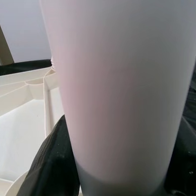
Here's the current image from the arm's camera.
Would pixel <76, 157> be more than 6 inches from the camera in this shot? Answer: No.
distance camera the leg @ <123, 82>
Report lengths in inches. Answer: Approx. 1.9 inches.
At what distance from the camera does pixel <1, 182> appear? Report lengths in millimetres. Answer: Approx. 155 millimetres.
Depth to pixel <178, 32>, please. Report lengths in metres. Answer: Approx. 0.043 metres.
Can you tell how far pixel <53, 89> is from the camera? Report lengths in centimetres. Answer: Approx. 29.6 centimetres.
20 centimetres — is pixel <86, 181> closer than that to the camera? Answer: Yes.
